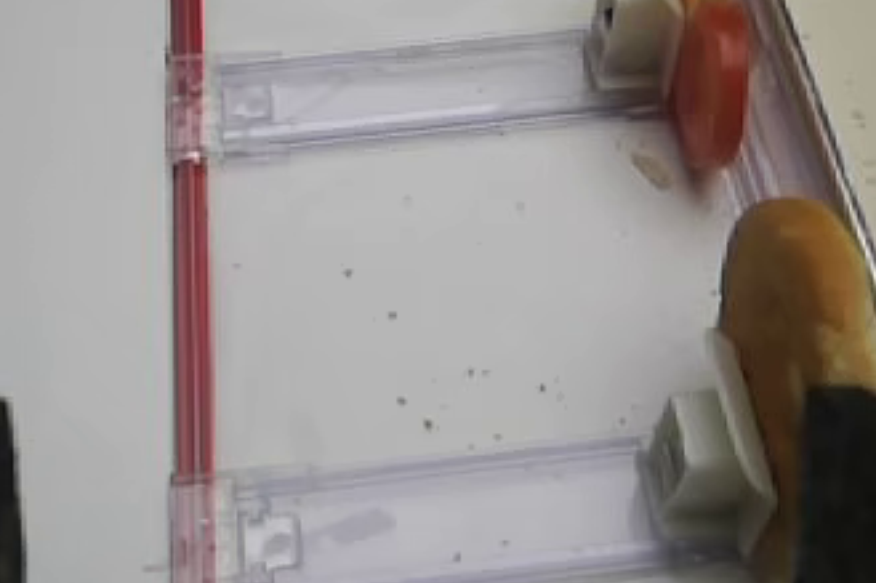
**From the tips of the fingers, how far forward along the approach axis is the tomato slice seen at 712,62, in centimeters? Leave out the unit.**
23.4

**Sideways, where's the tomato slice seen at 712,62 compared to the fingertips, in centimeters?**
8.5 right

